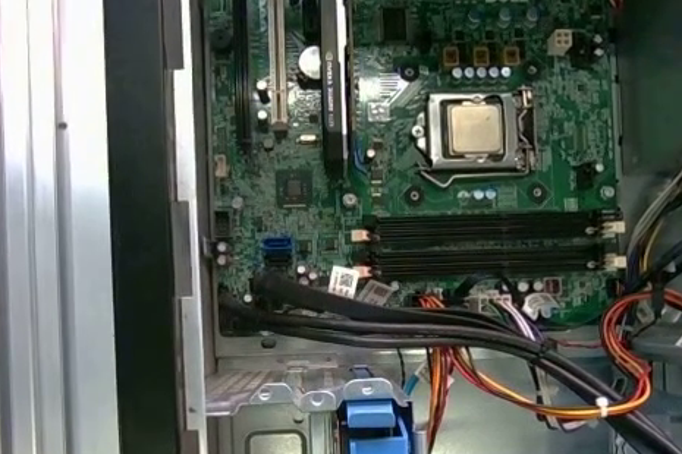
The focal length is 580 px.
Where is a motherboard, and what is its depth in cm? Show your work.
Pixel: (411, 100)
Endpoints: (213, 136), (613, 136)
Span in pixels = 613 - 213 = 400 px
Real span ≈ 24.2 cm
Distance = focal length × real span / span in pixels = 580 × 24.2 / 400 = 35.1 cm
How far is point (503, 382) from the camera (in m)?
0.366
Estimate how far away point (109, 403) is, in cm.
35.4
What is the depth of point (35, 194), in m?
0.355
